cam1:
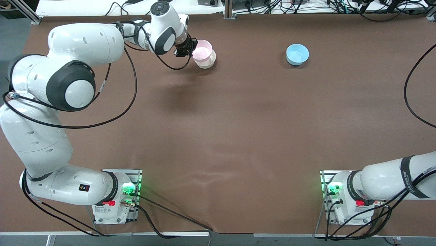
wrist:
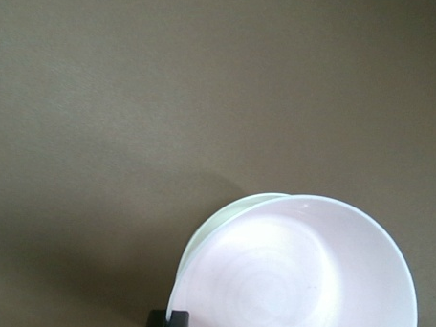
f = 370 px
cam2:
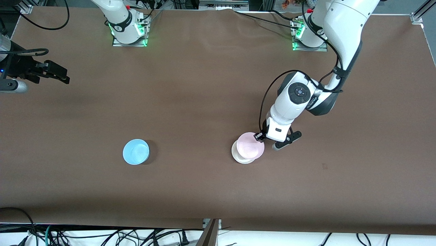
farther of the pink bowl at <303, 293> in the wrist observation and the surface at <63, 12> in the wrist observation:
the surface at <63, 12> in the wrist observation
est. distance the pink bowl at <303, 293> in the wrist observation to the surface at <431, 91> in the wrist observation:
21.8 centimeters
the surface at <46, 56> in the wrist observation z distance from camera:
23.6 centimeters
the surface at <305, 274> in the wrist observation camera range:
19.3 centimeters
